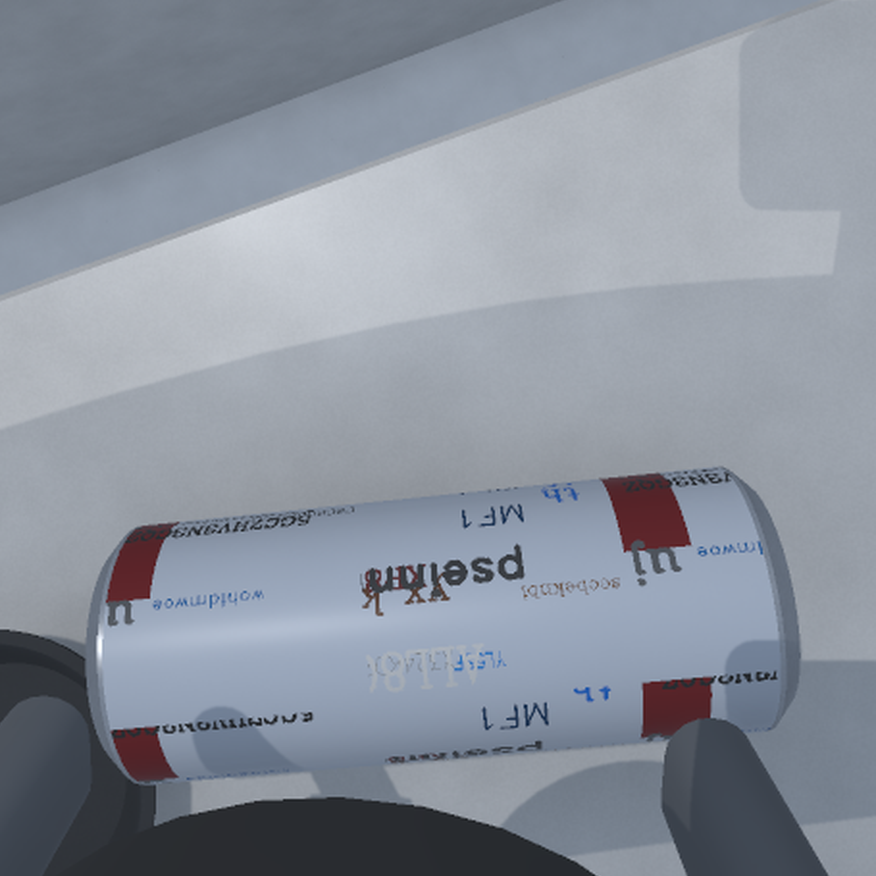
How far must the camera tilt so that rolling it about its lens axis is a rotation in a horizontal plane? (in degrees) 3
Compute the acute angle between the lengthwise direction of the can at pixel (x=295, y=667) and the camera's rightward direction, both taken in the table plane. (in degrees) 6
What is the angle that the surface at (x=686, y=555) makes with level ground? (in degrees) 30
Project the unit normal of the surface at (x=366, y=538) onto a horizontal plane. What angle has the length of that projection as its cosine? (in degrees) 36
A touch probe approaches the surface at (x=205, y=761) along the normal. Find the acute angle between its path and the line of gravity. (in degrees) 42
